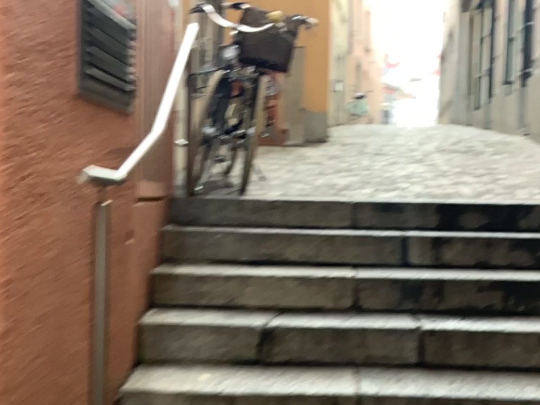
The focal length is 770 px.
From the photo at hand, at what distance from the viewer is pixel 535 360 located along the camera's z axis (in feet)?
9.72

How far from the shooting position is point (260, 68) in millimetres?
4632

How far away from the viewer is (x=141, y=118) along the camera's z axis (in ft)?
10.4

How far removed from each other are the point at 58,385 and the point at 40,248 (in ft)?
1.31

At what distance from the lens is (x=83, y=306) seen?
7.70 ft

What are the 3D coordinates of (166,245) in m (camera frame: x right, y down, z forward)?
(-0.50, 0.21, 3.74)

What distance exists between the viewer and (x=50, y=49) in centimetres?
210

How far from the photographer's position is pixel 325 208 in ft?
12.9

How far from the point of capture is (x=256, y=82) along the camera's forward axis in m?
4.65

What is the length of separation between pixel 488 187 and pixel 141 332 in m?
2.44

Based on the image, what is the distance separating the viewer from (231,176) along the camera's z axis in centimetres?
449

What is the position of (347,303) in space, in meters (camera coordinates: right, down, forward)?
(0.33, 0.43, 3.31)

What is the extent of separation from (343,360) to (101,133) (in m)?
1.26

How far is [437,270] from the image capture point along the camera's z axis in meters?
3.50

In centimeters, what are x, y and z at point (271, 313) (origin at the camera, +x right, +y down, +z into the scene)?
(1, 47, 326)
